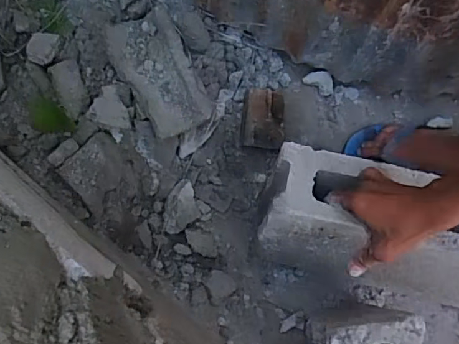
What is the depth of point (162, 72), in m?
0.688
